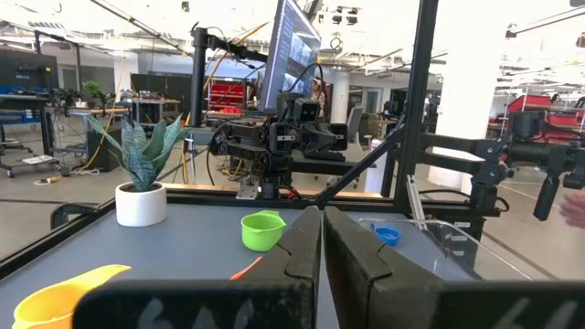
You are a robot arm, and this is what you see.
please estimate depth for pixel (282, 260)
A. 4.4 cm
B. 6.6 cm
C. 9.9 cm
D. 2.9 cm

B

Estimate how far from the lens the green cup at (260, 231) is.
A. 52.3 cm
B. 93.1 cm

A

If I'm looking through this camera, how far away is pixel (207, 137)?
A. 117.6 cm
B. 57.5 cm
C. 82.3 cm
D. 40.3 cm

A

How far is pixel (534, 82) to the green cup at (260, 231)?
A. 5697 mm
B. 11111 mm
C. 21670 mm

A

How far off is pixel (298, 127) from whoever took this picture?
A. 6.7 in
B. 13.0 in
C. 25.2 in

C

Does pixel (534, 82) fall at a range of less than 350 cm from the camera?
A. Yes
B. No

B

